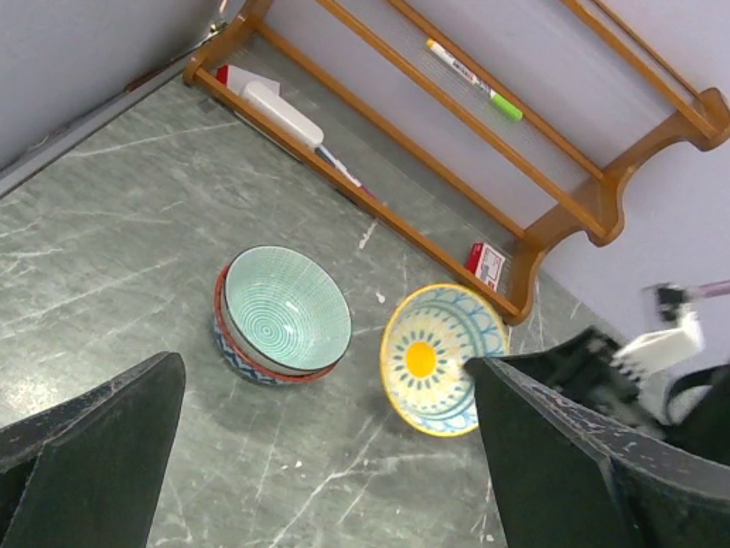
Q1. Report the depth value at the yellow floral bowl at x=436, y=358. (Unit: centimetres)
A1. 51.1 centimetres

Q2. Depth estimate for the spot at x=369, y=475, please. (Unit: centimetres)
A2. 47.1 centimetres

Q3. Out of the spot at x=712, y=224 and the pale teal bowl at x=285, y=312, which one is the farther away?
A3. the spot at x=712, y=224

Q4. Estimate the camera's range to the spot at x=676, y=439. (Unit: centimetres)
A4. 34.2 centimetres

